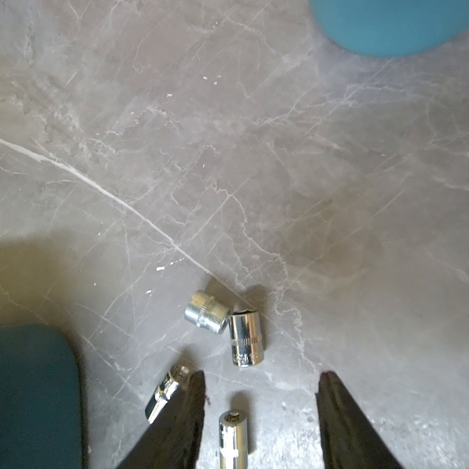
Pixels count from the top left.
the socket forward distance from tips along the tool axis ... 2 centimeters
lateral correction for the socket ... Left
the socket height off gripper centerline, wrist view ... 7 centimeters down
